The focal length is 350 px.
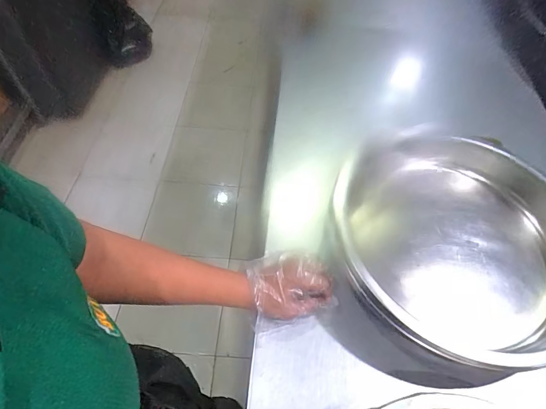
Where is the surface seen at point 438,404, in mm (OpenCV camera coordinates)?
(187, 227, 381)

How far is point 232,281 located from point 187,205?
167.2cm

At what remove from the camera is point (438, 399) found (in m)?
0.381

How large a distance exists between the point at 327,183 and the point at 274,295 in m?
0.562

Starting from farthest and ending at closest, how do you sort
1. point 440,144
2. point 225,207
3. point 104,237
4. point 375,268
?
point 225,207
point 440,144
point 375,268
point 104,237

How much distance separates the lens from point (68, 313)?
0.196 metres

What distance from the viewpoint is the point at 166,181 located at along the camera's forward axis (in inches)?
80.87

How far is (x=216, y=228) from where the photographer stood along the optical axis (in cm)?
209.2

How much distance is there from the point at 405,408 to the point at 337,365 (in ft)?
0.335

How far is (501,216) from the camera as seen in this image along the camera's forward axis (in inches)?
23.57

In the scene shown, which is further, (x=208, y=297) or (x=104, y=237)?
(x=208, y=297)

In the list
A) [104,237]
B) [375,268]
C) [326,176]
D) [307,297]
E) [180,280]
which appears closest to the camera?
[104,237]

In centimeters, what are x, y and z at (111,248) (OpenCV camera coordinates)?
(-17.5, 4.9, 37.3)

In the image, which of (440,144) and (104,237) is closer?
(104,237)

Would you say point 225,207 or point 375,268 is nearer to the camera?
point 375,268

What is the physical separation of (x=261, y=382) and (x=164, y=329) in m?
0.505

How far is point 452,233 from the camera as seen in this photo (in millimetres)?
573

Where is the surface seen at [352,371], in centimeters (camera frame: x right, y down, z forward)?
(10.6, 22.5, 45.4)

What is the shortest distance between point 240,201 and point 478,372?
1581 mm

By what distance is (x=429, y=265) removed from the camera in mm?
521

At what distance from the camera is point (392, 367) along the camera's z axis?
484 mm

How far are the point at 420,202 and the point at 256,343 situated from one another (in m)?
0.374

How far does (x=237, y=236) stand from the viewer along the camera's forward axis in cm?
196.6
